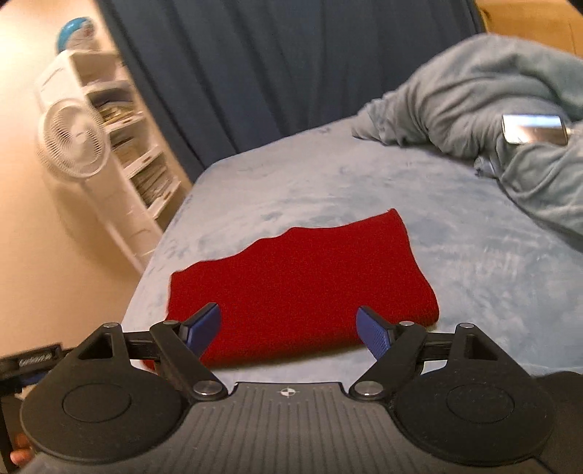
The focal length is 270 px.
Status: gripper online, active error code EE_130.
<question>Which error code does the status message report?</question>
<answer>The status message reports error code EE_130.</answer>
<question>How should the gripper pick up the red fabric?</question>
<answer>Pinch an edge gently and lift slowly</answer>
<question>Which sits in front relative to the camera, the surface at (62, 259) or the crumpled grey-blue blanket near (492, 120)?</question>
<answer>It's the crumpled grey-blue blanket near (492, 120).</answer>
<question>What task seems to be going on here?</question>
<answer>Probably folding or handling a cloth</answer>
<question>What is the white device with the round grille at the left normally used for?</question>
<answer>Blowing air to cool people</answer>
